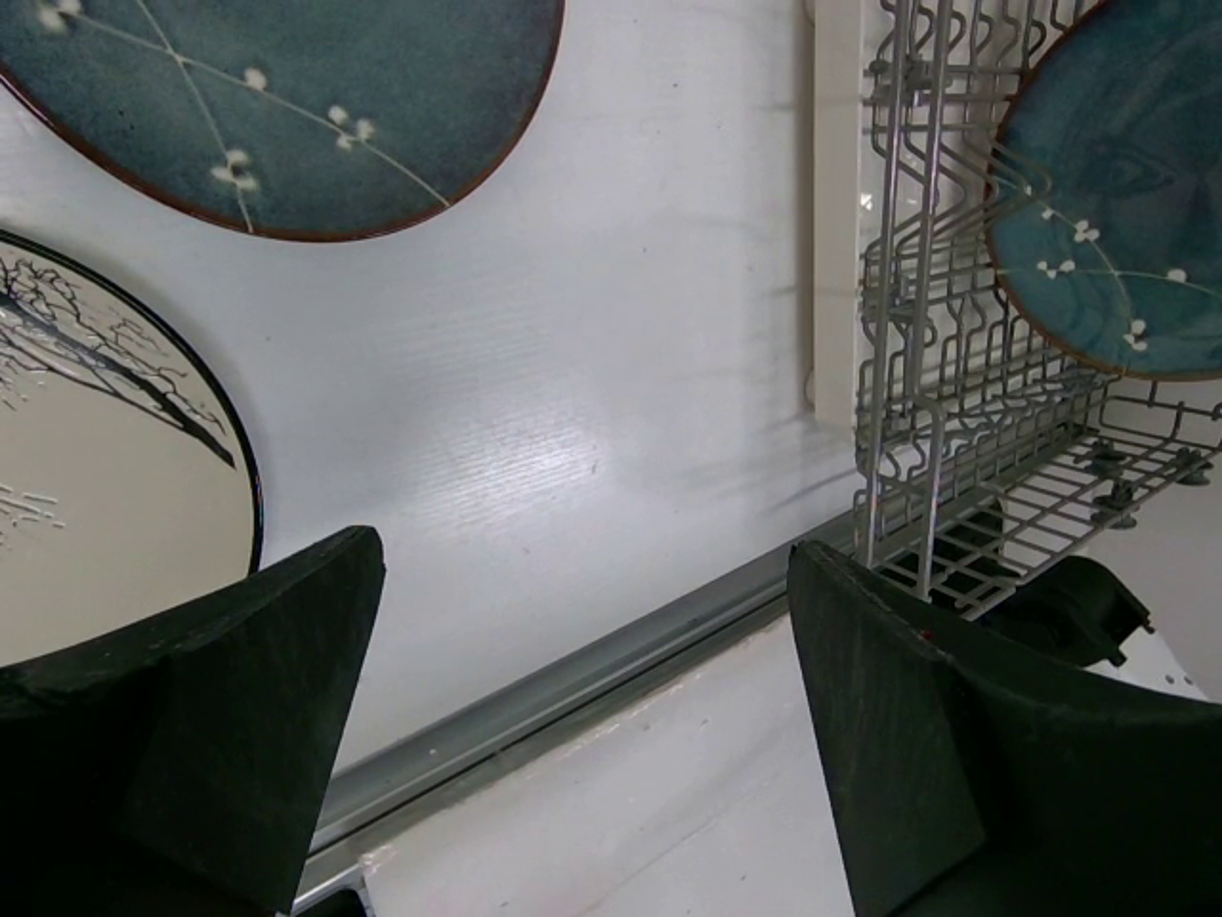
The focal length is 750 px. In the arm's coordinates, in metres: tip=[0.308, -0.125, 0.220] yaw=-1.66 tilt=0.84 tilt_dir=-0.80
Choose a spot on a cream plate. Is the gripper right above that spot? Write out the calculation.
Cream plate: at (98, 478)
Spot straight below the gripper: (305, 392)
Error right in the picture: about -0.077 m
Error up in the picture: about -0.023 m
Picture right, in the arm's axes = (cos(yaw), sin(yaw)) = (cos(-1.66), sin(-1.66)) = (-0.089, -0.996)
Picture up, in the arm's axes = (-sin(yaw), cos(yaw)) = (0.996, -0.089)
Move = error right * picture right + error up * picture up = -0.077 * (-0.089, -0.996) + (-0.023) * (0.996, -0.089) = (-0.016, 0.079) m
New position = tip + move = (0.308, -0.125) + (-0.016, 0.079) = (0.292, -0.046) m
Length of the move = sqrt((-0.016)^2 + 0.079^2) = 0.081 m
Lined up (within 0.02 m)? 0.081 >= 0.02, so no
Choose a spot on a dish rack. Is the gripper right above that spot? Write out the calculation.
Dish rack: at (934, 381)
Spot straight below the gripper: (305, 392)
Error right in the picture: about 0.388 m
Error up in the picture: about -0.026 m
Picture right, in the arm's axes = (cos(yaw), sin(yaw)) = (cos(-1.66), sin(-1.66)) = (-0.089, -0.996)
Picture up, in the arm's axes = (-sin(yaw), cos(yaw)) = (0.996, -0.089)
Move = error right * picture right + error up * picture up = 0.388 * (-0.089, -0.996) + (-0.026) * (0.996, -0.089) = (-0.060, -0.384) m
New position = tip + move = (0.308, -0.125) + (-0.060, -0.384) = (0.248, -0.509) m
Length of the move = sqrt((-0.060)^2 + (-0.384)^2) = 0.389 m
Lined up (within 0.02 m)? 0.389 >= 0.02, so no
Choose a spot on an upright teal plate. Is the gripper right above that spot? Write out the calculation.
Upright teal plate: at (1117, 191)
Spot straight below the gripper: (305, 392)
Error right in the picture: about 0.418 m
Error up in the picture: about 0.091 m
Picture right, in the arm's axes = (cos(yaw), sin(yaw)) = (cos(-1.66), sin(-1.66)) = (-0.089, -0.996)
Picture up, in the arm's axes = (-sin(yaw), cos(yaw)) = (0.996, -0.089)
Move = error right * picture right + error up * picture up = 0.418 * (-0.089, -0.996) + 0.091 * (0.996, -0.089) = (0.053, -0.424) m
New position = tip + move = (0.308, -0.125) + (0.053, -0.424) = (0.361, -0.549) m
Length of the move = sqrt(0.053^2 + (-0.424)^2) = 0.427 m
Lined up (within 0.02 m)? 0.427 >= 0.02, so no
